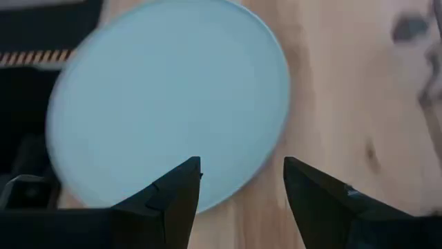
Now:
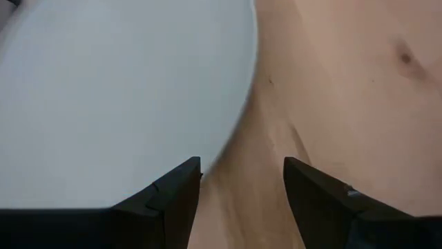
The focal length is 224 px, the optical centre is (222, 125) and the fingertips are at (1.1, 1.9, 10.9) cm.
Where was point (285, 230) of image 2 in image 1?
[283, 247]
